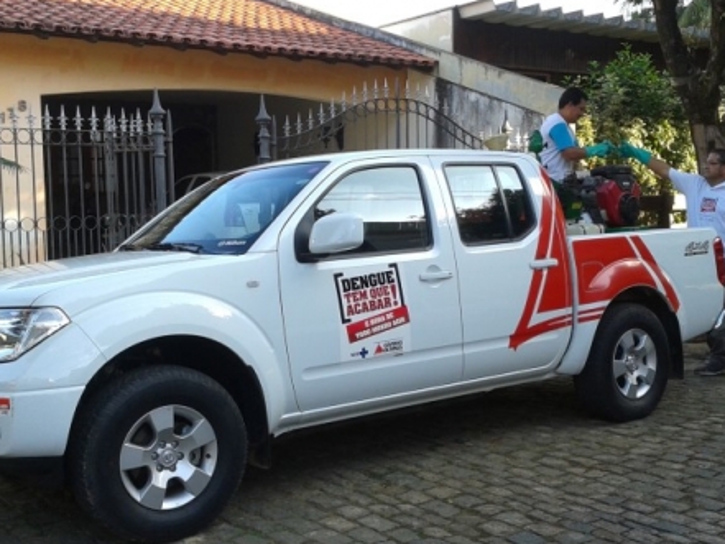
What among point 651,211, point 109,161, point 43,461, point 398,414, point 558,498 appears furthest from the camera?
point 651,211

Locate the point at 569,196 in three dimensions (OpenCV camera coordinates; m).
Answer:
(1.48, -0.54, 6.83)

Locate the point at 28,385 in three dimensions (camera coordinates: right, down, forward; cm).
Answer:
(-140, 47, 399)

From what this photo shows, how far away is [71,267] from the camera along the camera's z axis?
184 inches

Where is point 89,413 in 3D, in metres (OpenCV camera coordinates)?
(-1.19, 0.62, 4.15)

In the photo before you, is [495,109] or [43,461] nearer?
[43,461]

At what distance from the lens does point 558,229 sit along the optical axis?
5.94 meters

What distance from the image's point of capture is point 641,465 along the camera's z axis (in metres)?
5.36

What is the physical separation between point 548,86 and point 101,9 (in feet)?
20.4

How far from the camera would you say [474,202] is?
5.65 meters

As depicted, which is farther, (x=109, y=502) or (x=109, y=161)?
(x=109, y=161)

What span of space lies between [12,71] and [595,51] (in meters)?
10.9

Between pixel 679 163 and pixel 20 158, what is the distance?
344 inches

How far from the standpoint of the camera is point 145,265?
4497mm

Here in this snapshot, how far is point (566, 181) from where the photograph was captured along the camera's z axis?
23.1 ft

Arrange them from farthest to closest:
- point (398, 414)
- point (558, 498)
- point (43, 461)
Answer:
point (398, 414)
point (558, 498)
point (43, 461)

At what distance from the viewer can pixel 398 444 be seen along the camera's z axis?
5954 millimetres

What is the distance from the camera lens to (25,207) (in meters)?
11.8

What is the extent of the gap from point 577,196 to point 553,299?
1346 millimetres

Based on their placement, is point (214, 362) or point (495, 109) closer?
point (214, 362)

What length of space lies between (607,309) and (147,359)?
3.10m

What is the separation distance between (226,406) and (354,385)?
0.77m

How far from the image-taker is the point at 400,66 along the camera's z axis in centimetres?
1475
